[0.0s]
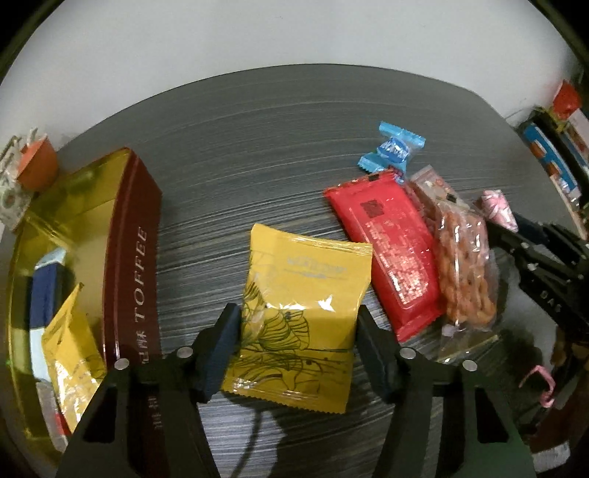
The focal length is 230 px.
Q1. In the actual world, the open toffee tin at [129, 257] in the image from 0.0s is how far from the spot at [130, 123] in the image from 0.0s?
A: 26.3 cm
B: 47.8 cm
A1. A: 26.3 cm

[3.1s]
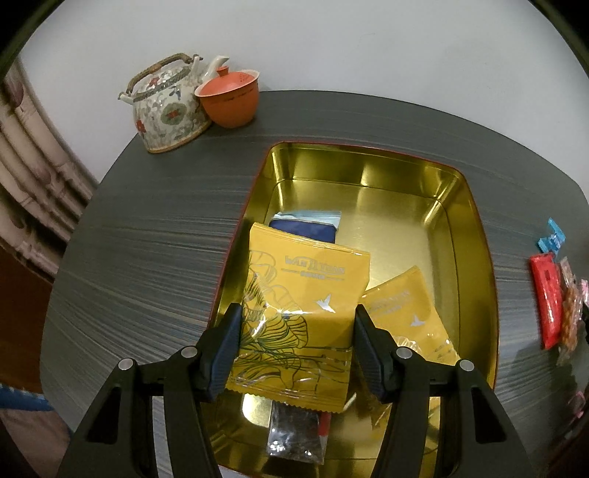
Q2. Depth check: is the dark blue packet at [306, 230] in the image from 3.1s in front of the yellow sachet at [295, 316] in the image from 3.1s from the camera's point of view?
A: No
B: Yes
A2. A: No

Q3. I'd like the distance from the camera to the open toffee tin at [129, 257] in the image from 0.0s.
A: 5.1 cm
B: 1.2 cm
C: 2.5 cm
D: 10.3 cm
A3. D: 10.3 cm

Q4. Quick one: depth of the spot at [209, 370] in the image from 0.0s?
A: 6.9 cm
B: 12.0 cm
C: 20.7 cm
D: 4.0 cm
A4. A: 6.9 cm

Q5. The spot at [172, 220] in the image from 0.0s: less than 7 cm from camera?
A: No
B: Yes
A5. A: No

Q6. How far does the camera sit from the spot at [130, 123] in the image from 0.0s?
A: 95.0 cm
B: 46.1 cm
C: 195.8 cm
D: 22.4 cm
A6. D: 22.4 cm

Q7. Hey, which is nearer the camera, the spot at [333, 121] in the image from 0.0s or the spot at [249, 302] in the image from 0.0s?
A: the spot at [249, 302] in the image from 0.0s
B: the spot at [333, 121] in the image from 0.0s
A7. A: the spot at [249, 302] in the image from 0.0s

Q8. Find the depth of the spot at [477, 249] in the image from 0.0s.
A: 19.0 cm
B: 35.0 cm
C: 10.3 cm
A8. C: 10.3 cm

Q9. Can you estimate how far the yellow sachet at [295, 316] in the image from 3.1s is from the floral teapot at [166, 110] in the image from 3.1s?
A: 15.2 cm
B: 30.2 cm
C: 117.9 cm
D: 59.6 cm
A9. B: 30.2 cm

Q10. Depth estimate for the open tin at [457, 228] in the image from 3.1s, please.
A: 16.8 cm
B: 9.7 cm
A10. A: 16.8 cm

